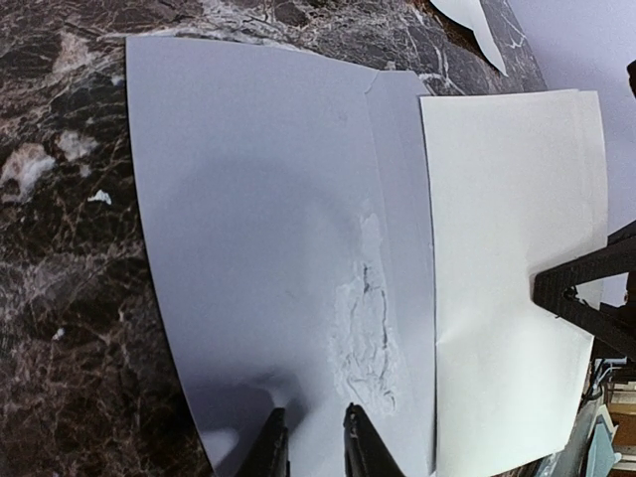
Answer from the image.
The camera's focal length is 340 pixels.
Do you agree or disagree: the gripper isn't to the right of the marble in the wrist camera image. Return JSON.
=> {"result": "disagree"}
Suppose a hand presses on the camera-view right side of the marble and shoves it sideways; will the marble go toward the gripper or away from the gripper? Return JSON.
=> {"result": "away from the gripper"}
